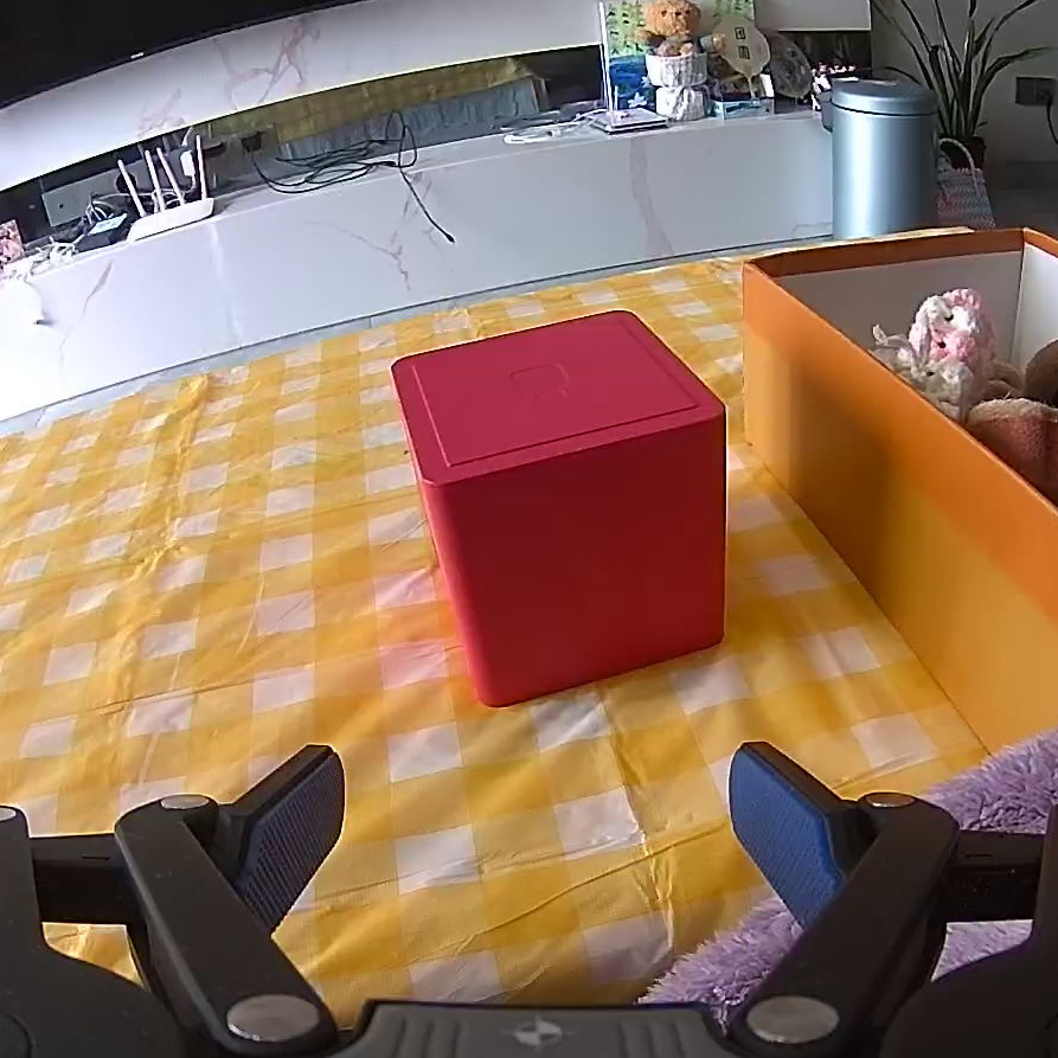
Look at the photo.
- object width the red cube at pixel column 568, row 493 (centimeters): 12
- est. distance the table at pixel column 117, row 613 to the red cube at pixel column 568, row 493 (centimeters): 29
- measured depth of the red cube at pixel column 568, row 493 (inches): 13
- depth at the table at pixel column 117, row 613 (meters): 0.47
